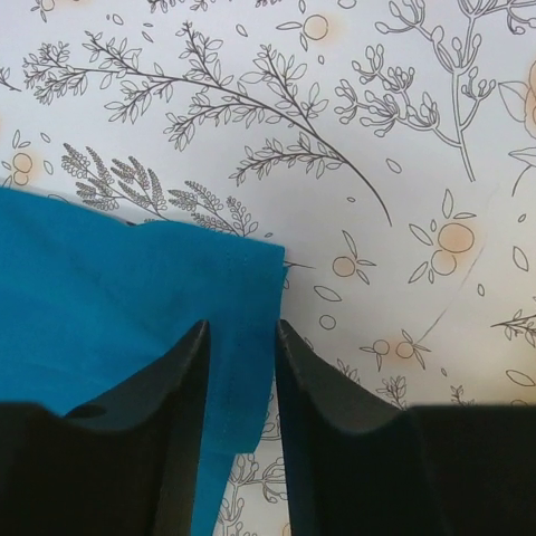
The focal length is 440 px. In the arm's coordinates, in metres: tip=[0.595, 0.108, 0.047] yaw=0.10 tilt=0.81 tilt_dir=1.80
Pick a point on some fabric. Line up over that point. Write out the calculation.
Fabric: at (25, 296)
Where the gripper would land: (250, 316)
Gap right in the picture ~ -0.097 m
Gap up in the picture ~ 0.007 m
Picture right, in the arm's axes = (cos(yaw), sin(yaw)) = (cos(0.10), sin(0.10)) = (0.995, 0.100)
Picture up, in the arm's axes = (-sin(yaw), cos(yaw)) = (-0.100, 0.995)
Move = gap right * picture right + gap up * picture up = -0.097 * (0.995, 0.100) + 0.007 * (-0.100, 0.995) = (-0.097, -0.003) m
Target = tip + move = (0.595, 0.108) + (-0.097, -0.003) = (0.498, 0.105) m
Distance to move = sqrt((-0.097)**2 + (-0.003)**2) = 0.097 m
Lined up before the move (within 0.02 m)? 0.097 >= 0.02, so no
